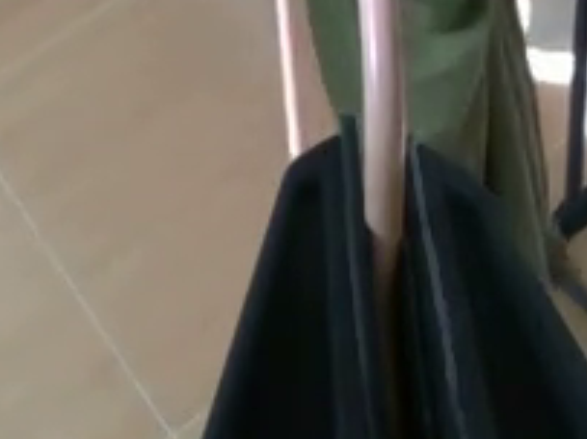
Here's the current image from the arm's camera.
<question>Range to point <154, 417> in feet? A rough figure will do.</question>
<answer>Roughly 4 ft.</answer>
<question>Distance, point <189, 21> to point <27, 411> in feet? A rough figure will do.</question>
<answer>2 ft</answer>
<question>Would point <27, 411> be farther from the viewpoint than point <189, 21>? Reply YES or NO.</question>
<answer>NO.</answer>
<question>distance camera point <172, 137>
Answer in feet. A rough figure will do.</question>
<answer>Close to 5 ft.</answer>
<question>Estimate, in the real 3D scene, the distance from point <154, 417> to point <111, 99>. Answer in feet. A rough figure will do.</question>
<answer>About 2 ft.</answer>
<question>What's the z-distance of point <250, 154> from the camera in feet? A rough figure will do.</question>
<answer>Looks like 5 ft.</answer>
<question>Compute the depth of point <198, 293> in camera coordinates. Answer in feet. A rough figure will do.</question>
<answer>It's 4 ft away.</answer>
